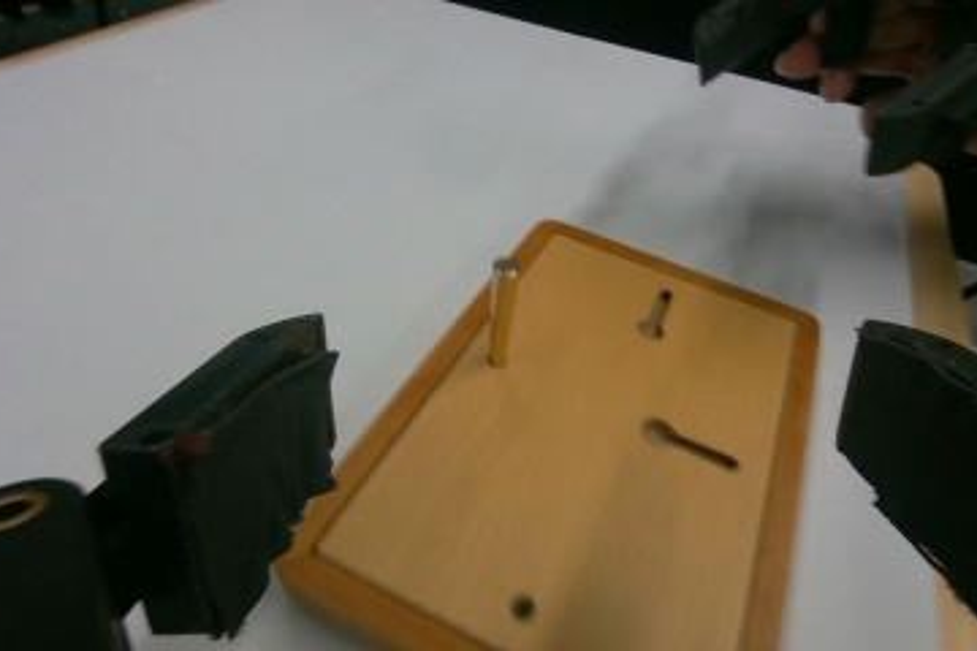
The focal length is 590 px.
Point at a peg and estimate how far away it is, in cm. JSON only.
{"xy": [500, 313], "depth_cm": 17.7}
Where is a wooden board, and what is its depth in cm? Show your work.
Position in the image: (568, 448)
Endpoints: (378, 423), (798, 477)
Span in the image = sqrt((798 - 378)^2 + (477 - 423)^2) = 423 px
True span: about 12.6 cm
Distance = focal length * true span / span in the image = 590 * 12.6 / 423 = 17.6 cm
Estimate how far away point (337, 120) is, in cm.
33.6
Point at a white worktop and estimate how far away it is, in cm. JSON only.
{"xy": [229, 174], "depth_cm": 28.8}
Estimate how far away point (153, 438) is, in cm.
6.1
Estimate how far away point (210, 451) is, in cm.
6.2
